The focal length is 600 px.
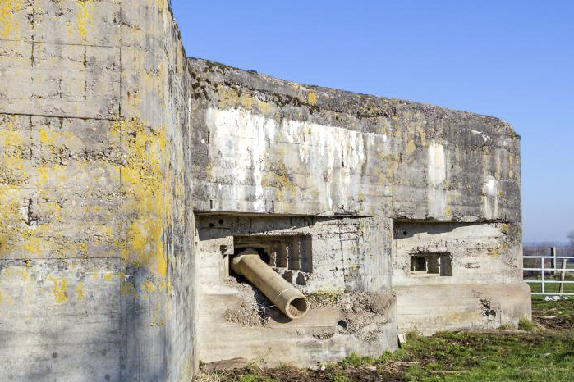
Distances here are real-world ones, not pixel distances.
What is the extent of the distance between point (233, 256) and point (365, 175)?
246cm

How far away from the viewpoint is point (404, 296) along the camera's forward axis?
1104cm

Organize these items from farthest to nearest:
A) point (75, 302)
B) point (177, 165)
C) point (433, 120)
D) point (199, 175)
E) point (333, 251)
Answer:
point (433, 120)
point (333, 251)
point (199, 175)
point (177, 165)
point (75, 302)

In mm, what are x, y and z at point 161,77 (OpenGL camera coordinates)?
(-1006, 909, -4745)

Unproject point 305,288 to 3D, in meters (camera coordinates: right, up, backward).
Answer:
(0.27, -1.44, -8.84)

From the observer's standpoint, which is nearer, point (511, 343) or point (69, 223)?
point (69, 223)

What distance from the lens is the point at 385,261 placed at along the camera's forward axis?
976 cm

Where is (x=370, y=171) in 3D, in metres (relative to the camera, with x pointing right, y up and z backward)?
(1.31, 0.30, -9.70)

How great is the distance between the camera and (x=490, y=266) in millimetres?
12095

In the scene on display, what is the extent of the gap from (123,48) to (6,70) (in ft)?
2.79

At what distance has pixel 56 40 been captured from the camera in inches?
166

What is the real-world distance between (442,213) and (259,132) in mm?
4422

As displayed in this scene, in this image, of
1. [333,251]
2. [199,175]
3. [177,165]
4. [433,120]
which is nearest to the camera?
[177,165]

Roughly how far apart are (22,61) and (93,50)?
1.65 ft

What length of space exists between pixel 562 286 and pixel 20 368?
1778cm

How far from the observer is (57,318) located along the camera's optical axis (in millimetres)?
4074

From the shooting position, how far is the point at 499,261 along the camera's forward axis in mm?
12170

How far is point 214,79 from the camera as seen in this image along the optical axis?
7.69 meters

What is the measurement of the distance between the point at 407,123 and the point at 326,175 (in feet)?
7.23

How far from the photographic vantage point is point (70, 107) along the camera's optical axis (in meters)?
4.23

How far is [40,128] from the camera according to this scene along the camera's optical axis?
4.15m

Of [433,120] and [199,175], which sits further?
[433,120]

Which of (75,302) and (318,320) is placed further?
(318,320)
